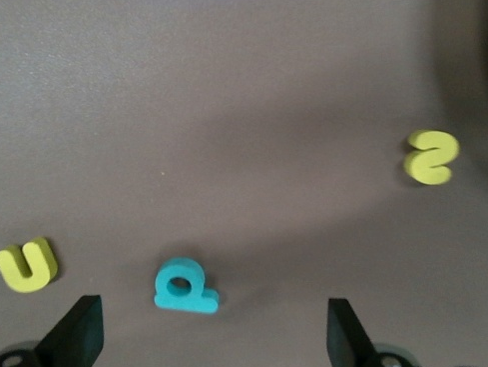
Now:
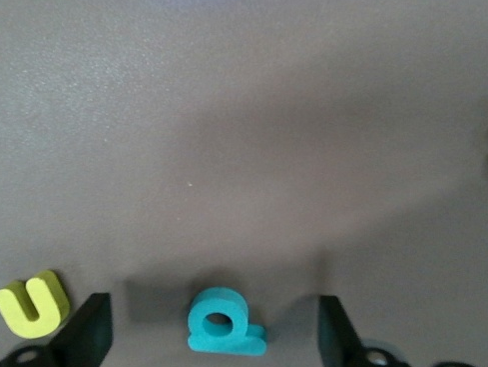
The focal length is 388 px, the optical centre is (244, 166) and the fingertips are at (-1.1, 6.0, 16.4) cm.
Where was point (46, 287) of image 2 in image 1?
[39, 250]
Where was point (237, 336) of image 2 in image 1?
[194, 297]
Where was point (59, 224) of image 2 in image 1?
[52, 200]
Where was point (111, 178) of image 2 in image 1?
[98, 164]
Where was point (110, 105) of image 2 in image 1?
[101, 105]
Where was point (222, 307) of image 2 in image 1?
[184, 273]
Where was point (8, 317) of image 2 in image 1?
[6, 274]
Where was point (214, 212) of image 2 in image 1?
[181, 196]
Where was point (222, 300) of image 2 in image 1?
[184, 267]
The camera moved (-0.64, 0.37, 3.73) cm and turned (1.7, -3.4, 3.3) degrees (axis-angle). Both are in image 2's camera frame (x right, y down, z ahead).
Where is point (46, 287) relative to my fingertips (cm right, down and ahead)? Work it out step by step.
In image 1: (39, 250)
Lens distortion: small
Without the rotation = (39, 250) rotated by (-1.7, 3.4, -3.3) degrees = (72, 270)
Disparity in x = 72 - 46 = 26 px
Pixels from centre = 72 - 244 = -172 px
Depth = (focal length * move right - pixels from centre * move ahead) / disparity = (388 * (-0.64) - (-172) * 3.73) / 26 = (-248.32 - (-641.56)) / 26 = 393.24 / 26 = 15.1 cm
Right of the camera = (x - centre x) * depth / focal length = (46 - 244) * 15.1 / 388 = -7.7 cm
Down from the camera = (y - centre y) * depth / focal length = (287 - 166) * 15.1 / 388 = 4.7 cm
From the fingertips = (right, down, depth) - fingertips = (-7.7, 4.7, 15.1) - (-1.1, 6.0, 16.4) = (-6.6, -1.3, -1.3) cm
If I closed now, would that point be between the fingertips? no
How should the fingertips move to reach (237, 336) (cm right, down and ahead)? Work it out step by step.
In image 1: (194, 297)
Lens distortion: small
Without the rotation = (194, 297) rotated by (-1.7, 3.4, -3.3) degrees = (225, 311)
Disparity in y = 311 - 336 = -25 px
Pixels from centre = 311 - 166 = 145 px
Depth = (focal length * move down - pixels from centre * move ahead) / disparity = (388 * 0.37 - 145 * 3.73) / (-25) = (143.56 - 540.85) / (-25) = -397.29 / (-25) = 15.9 cm
Right of the camera = (x - centre x) * depth / focal length = (237 - 244) * 15.9 / 388 = -0.3 cm
Down from the camera = (y - centre y) * depth / focal length = (336 - 166) * 15.9 / 388 = 7.0 cm
From the fingertips = (right, down, depth) - fingertips = (-0.3, 7.0, 15.9) - (-1.1, 6.0, 16.4) = (0.8, 1.0, -0.5) cm
If I closed now, would that point be between the fingertips? yes
